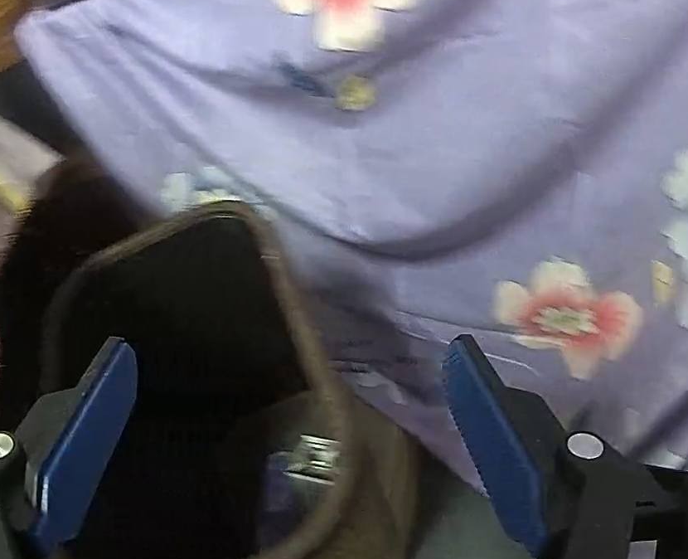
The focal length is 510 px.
Out of the point at (576, 384) and the point at (151, 211), which one is the farther away?
Answer: The point at (151, 211)
Camera distance of the point at (150, 233)?
Answer: 42.1 centimetres
what is distance of the point at (671, 439) to the camera
Answer: 35.5 centimetres
Judging from the image, how far is the point at (150, 233) from the point at (531, 314)?
Answer: 36.3 centimetres
What's the depth of the point at (556, 325) in this frame?
Answer: 46.4 centimetres
Estimate depth: the point at (603, 384).
Answer: 42.7 centimetres
Camera-to-point at (531, 314) range?
Answer: 47.5 centimetres
